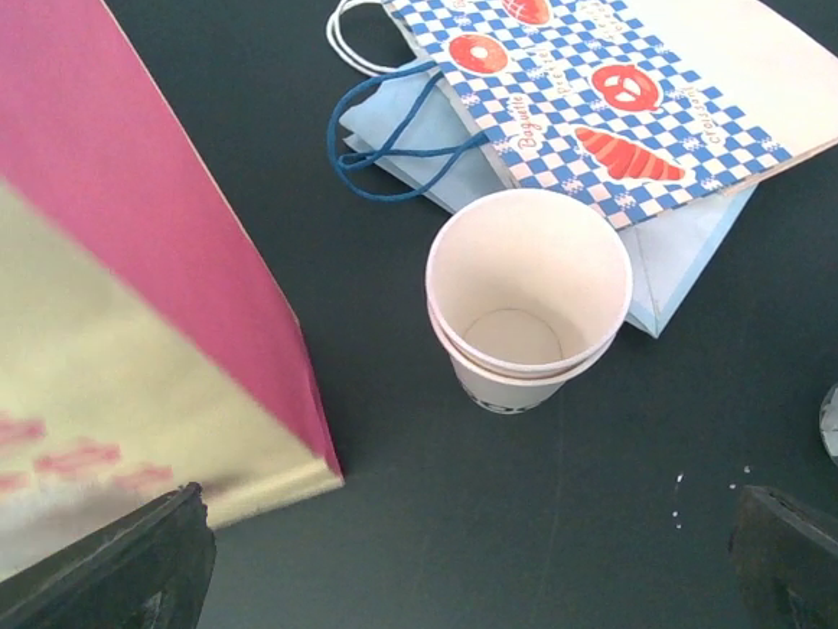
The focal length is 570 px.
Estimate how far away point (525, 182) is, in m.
0.347
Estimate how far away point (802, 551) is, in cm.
7.4
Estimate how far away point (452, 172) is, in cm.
39.6
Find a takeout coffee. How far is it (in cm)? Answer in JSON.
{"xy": [527, 297], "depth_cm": 32.8}
